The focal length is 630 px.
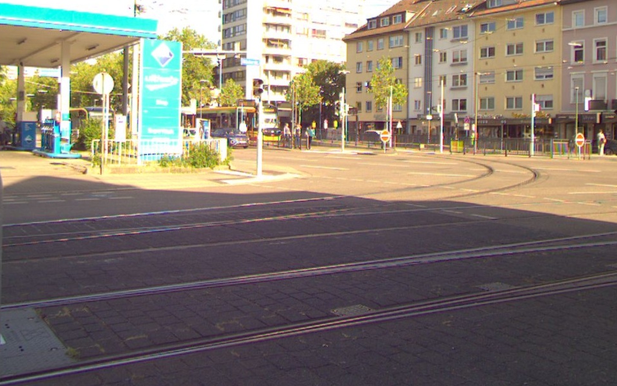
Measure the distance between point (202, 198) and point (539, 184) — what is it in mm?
8574

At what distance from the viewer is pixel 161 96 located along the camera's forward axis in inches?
763

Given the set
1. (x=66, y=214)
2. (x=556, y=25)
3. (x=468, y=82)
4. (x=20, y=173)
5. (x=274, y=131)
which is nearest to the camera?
(x=66, y=214)

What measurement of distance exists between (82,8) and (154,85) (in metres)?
5.12

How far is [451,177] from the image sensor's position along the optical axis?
17618 millimetres

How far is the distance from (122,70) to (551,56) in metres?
48.4

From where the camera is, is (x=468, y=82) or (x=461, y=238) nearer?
(x=461, y=238)

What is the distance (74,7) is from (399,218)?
16.7m

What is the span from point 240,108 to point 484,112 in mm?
33893

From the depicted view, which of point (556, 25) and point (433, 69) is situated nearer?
point (556, 25)

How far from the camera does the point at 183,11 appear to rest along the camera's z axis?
3185 cm

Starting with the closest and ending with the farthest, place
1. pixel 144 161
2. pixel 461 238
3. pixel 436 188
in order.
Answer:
pixel 461 238 → pixel 436 188 → pixel 144 161

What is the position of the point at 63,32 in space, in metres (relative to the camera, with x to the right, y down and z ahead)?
(-9.64, -6.02, 23.60)

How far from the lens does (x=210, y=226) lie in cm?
830

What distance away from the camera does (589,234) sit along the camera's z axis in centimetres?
888

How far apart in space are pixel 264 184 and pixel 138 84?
6.51 meters

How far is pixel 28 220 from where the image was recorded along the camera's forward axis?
838 cm

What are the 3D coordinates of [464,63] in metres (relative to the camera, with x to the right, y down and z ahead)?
(17.99, -14.57, 74.47)

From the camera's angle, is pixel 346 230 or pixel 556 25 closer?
pixel 346 230

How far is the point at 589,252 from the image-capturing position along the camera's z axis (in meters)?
7.50

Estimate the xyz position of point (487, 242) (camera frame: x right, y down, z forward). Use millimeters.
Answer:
(2135, 556, 8008)

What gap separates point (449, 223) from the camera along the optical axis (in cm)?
918

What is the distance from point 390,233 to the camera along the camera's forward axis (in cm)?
814
